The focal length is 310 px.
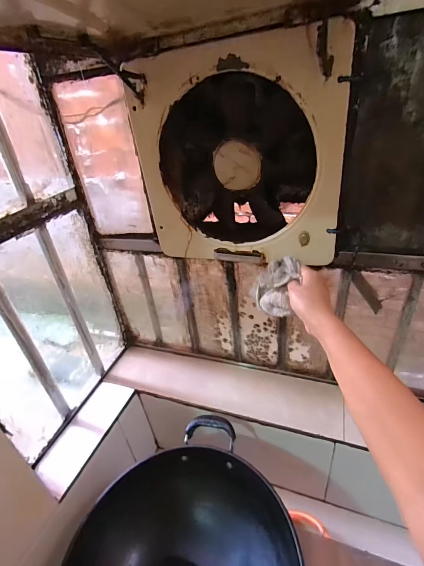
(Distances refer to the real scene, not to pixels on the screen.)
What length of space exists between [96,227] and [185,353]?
374 millimetres

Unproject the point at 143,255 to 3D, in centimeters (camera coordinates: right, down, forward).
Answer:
(-14.7, -5.9, 65.4)

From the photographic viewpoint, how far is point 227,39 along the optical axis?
389mm

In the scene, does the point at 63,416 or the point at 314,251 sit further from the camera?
the point at 63,416

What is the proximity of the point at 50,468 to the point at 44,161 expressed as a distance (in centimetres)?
57.6

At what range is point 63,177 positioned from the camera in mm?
578

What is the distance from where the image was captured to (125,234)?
65.4cm

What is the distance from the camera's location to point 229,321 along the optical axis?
2.223 feet

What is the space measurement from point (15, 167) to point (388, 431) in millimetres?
623

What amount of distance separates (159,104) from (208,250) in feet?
0.80

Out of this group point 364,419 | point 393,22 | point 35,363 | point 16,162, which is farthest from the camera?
point 35,363

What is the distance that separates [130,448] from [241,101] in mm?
731

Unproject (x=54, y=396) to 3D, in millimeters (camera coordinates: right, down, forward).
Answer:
(-321, 232, 626)

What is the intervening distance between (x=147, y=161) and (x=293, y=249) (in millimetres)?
284

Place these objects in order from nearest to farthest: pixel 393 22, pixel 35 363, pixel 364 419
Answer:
1. pixel 364 419
2. pixel 393 22
3. pixel 35 363

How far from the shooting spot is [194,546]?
509 mm

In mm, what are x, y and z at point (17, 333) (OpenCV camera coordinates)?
(-338, 89, 534)

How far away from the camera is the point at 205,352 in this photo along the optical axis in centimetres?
75.5

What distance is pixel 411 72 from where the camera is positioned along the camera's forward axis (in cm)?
38.6

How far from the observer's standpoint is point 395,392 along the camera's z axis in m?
0.32

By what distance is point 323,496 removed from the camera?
68.5 cm

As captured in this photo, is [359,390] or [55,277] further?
[55,277]

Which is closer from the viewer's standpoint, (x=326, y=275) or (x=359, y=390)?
(x=359, y=390)
